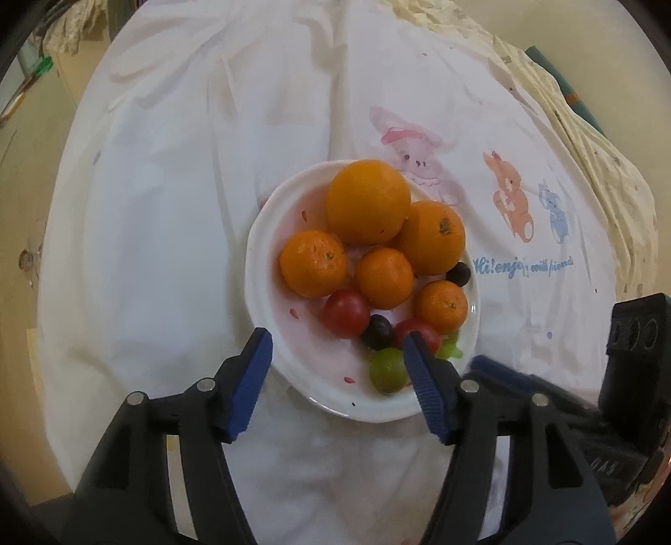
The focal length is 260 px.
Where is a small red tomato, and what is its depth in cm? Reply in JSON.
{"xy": [346, 315], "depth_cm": 16.2}
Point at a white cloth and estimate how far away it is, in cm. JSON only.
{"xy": [208, 103], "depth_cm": 16.4}
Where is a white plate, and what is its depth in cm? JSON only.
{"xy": [315, 362], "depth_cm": 15.9}
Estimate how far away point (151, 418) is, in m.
0.056
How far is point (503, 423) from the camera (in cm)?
5.9
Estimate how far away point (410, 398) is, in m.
0.161
